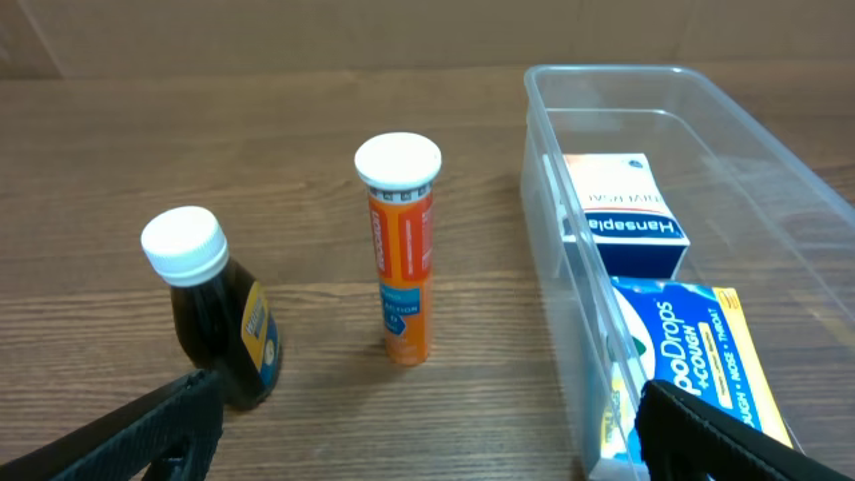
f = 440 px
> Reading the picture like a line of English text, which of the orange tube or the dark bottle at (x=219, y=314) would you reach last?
the orange tube
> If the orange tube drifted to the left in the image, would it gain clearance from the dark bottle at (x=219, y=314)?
no
